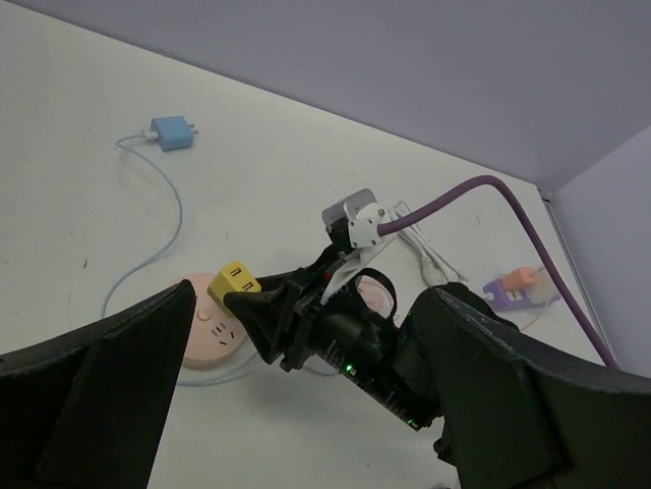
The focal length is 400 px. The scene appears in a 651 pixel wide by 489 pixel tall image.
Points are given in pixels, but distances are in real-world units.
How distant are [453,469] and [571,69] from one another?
68.3 cm

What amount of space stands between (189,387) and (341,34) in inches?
21.78

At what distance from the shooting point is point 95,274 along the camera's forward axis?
0.43 meters

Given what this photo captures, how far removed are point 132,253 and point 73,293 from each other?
0.246 ft

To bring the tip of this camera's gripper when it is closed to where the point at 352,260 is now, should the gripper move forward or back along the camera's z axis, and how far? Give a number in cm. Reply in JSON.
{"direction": "forward", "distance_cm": 13.7}

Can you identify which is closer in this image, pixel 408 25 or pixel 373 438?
pixel 373 438

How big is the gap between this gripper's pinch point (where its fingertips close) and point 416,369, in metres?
0.14

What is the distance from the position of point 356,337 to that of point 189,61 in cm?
57.1

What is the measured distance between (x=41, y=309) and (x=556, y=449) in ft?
1.50

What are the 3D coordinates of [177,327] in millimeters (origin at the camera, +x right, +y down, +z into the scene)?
(-49, 27, 134)

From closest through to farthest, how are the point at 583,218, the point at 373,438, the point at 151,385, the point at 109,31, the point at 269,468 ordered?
the point at 151,385
the point at 269,468
the point at 373,438
the point at 109,31
the point at 583,218

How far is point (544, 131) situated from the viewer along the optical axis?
0.82 m

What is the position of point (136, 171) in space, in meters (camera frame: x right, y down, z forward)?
(-0.244, -0.098, 0.515)

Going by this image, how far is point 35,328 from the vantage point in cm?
38.2

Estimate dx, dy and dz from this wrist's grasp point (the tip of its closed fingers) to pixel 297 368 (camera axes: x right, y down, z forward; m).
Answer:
(-0.017, 0.085, 0.188)

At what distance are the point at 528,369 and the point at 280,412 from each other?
0.41 m

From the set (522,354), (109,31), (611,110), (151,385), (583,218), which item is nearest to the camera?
(522,354)

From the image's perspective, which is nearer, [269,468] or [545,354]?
[545,354]

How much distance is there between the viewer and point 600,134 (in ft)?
2.75

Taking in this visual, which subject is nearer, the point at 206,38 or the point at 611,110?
the point at 206,38

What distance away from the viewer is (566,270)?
0.83 m

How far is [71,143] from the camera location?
495 millimetres

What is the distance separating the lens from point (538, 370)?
73 millimetres

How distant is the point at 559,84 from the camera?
72.1cm

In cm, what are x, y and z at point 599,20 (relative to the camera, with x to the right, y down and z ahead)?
(43.5, -35.7, 62.2)

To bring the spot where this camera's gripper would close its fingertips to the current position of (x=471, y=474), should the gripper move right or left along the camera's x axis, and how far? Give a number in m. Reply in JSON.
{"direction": "right", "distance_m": 0.044}

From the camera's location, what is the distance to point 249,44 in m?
0.63
